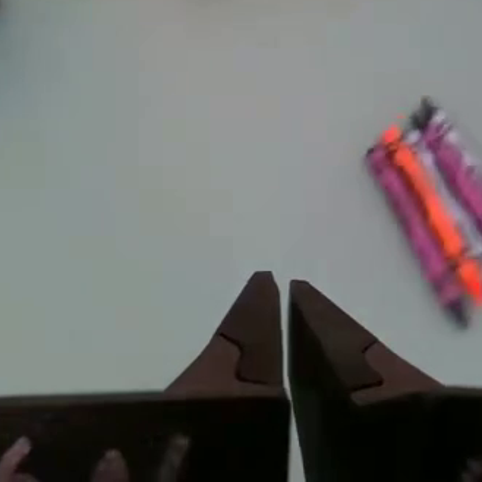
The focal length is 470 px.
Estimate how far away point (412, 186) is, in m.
0.217
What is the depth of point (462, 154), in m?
0.224
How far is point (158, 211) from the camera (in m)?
0.232
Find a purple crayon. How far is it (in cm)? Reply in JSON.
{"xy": [435, 268], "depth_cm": 20.3}
